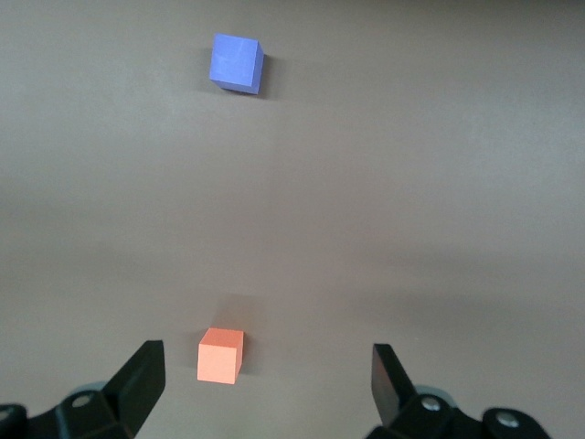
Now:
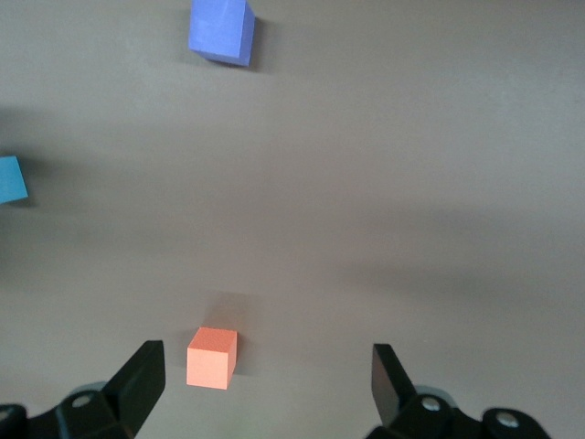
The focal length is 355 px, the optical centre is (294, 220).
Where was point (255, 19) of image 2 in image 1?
[264, 56]
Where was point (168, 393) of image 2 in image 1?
[177, 389]
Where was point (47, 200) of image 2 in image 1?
[76, 210]
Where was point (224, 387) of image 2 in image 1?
[232, 382]
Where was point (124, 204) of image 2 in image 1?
[145, 213]
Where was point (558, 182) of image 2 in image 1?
[524, 192]
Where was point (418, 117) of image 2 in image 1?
[402, 137]
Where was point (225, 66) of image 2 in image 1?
[238, 94]
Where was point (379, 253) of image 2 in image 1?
[372, 256]
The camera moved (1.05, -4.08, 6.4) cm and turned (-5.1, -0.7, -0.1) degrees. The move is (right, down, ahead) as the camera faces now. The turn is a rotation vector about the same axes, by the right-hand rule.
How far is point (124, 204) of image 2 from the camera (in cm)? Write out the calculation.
In image 1: (145, 213)
Lens distortion: small
With the camera's turn undone = (145, 213) rotated by (5.1, 0.7, 0.1) degrees = (149, 181)
Parallax in x = 149 - 124 = 25 px
Pixels from centre = 149 - 294 = -145 px
Depth = (focal length * move right - pixels from centre * move ahead) / parallax = (355 * 1.05 - (-145) * 6.4) / 25 = (372.75 - (-928)) / 25 = 1300.75 / 25 = 52.0 cm
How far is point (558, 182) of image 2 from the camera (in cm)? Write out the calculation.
In image 1: (524, 192)
Lens distortion: small
With the camera's turn undone = (524, 192) rotated by (5.1, 0.7, 0.1) degrees = (533, 160)
Parallax in x = 533 - 558 = -25 px
Pixels from centre = 533 - 294 = 239 px
Depth = (focal length * move right - pixels from centre * move ahead) / parallax = (355 * 1.05 - 239 * 6.4) / (-25) = (372.75 - 1529.6) / (-25) = -1156.85 / (-25) = 46.3 cm
